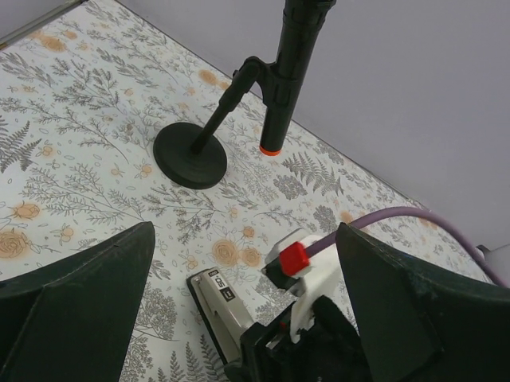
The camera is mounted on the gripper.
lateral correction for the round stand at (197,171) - left
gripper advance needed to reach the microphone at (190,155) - 0.25 m
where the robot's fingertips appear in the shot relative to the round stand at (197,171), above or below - below
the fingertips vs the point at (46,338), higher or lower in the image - higher
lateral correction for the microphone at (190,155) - left
